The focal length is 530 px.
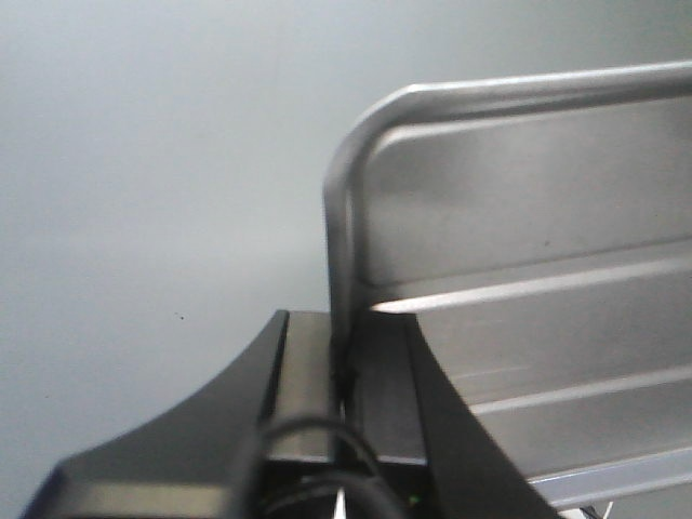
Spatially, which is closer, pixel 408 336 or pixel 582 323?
pixel 408 336

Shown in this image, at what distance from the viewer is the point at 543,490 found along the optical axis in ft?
0.604

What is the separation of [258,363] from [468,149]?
0.212 ft

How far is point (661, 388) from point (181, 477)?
6.67 inches

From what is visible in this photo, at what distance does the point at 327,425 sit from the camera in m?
0.081

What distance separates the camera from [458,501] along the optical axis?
0.205ft

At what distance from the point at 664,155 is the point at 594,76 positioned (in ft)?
0.102

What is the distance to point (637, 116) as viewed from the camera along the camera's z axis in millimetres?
124

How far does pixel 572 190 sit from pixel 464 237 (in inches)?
1.14

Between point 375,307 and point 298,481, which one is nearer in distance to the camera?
point 298,481

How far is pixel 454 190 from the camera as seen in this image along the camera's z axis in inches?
4.82

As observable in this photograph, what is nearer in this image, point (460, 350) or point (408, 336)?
point (408, 336)

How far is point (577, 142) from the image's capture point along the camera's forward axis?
125mm

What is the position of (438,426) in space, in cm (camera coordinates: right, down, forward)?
(1.6, 2.9, 8.0)

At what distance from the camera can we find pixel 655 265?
14.9 centimetres

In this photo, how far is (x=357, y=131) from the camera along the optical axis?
0.110m

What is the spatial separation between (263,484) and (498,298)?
93mm

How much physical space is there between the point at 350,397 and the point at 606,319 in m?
0.099

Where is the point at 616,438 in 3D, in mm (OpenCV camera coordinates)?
(97, 70, 182)

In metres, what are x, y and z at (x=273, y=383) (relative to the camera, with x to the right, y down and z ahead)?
(-0.010, 0.025, 0.091)

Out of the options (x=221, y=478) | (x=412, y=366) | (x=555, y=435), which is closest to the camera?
(x=221, y=478)

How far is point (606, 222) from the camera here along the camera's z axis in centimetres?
13.9

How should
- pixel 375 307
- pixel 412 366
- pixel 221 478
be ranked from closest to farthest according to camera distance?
pixel 221 478
pixel 412 366
pixel 375 307
